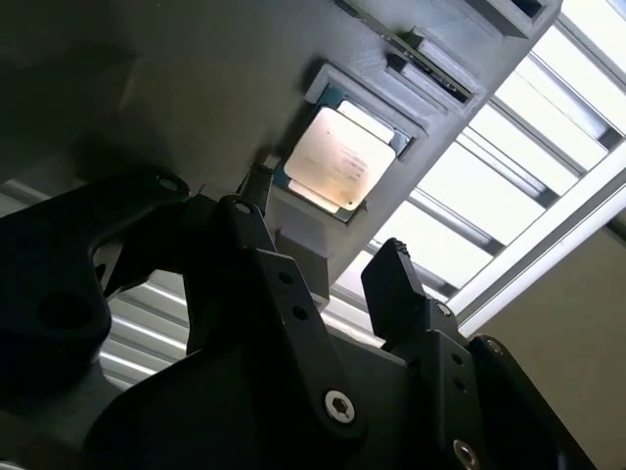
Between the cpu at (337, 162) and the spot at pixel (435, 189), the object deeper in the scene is the spot at pixel (435, 189).
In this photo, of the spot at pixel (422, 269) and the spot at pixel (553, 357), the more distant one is the spot at pixel (553, 357).
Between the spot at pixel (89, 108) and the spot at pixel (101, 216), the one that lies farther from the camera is the spot at pixel (89, 108).
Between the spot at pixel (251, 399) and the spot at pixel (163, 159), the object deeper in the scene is the spot at pixel (163, 159).
